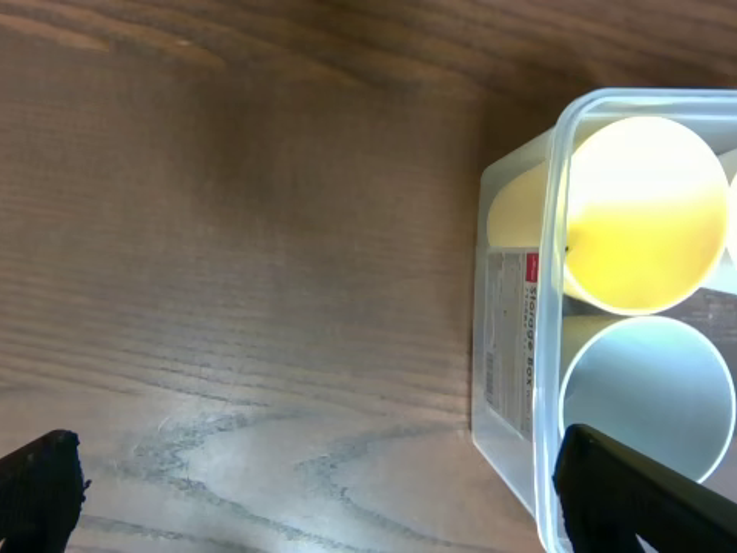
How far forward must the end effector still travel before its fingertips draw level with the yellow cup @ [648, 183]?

14.5 centimeters

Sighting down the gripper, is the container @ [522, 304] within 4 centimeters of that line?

No

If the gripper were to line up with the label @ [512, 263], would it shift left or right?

Right

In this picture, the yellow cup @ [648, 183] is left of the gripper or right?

Right

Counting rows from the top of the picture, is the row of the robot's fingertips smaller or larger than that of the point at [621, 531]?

Smaller

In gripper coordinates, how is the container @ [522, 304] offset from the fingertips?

9.0 centimeters to the right, 3.0 centimeters down and 11.2 centimeters forward

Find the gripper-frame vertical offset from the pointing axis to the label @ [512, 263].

2.1 centimeters down

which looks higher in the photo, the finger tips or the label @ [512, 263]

The label @ [512, 263]

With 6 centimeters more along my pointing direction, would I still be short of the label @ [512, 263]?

Yes

